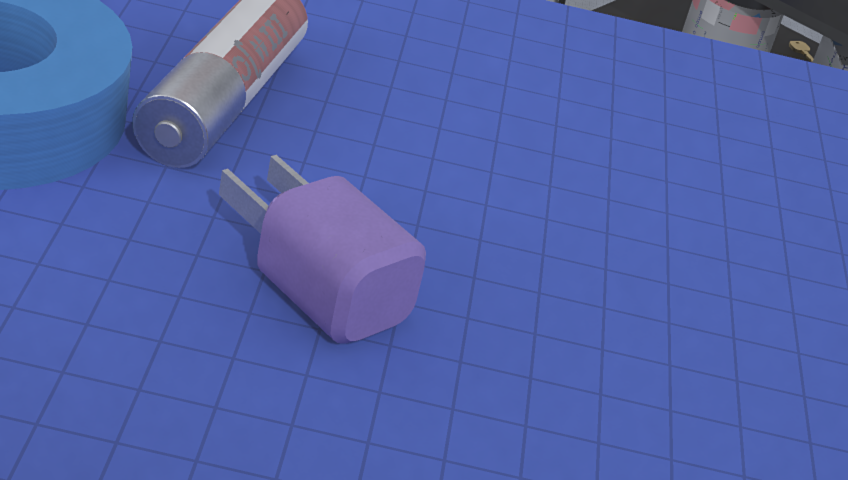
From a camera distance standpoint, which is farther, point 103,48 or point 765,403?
point 103,48

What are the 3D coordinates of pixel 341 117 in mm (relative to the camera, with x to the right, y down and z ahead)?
(-20, -30, 369)

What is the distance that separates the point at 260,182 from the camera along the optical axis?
339 millimetres

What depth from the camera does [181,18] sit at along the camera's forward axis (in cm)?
39.3

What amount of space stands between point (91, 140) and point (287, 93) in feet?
0.202

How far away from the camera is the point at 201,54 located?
0.345 metres

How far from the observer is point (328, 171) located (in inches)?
13.71

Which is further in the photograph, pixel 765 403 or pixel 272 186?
pixel 272 186

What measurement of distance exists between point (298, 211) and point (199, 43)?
74 millimetres

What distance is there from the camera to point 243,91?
34.6cm

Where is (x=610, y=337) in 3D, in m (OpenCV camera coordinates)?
(0.040, 0.021, 0.318)

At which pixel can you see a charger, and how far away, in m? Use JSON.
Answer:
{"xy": [331, 251], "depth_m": 0.290}

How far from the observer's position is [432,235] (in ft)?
1.102

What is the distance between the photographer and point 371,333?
0.300 m

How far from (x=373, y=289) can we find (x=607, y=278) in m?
0.067

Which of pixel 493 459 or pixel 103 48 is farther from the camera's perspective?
pixel 103 48

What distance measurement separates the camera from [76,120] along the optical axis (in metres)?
0.319
